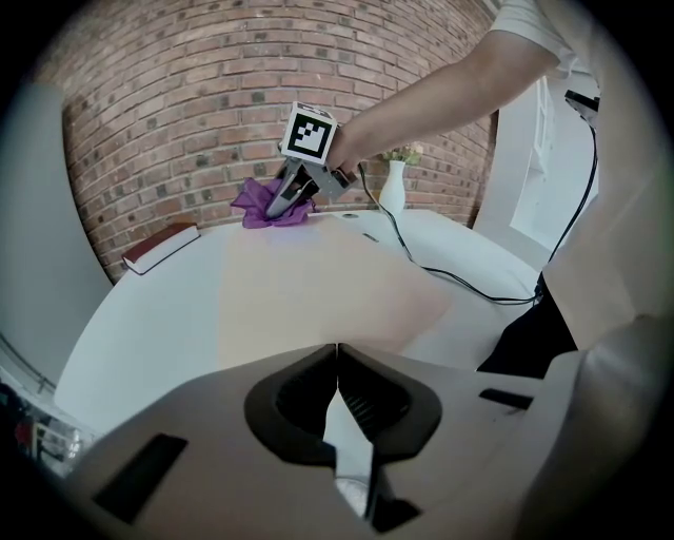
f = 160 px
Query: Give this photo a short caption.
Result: Gripping a crumpled cloth on a table
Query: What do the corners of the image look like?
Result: Dark, with rounded black edges
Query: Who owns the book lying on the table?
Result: The photo doesn't show who owns the book, so I can't tell.
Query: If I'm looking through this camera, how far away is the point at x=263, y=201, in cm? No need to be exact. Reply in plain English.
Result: The depth is 26cm.
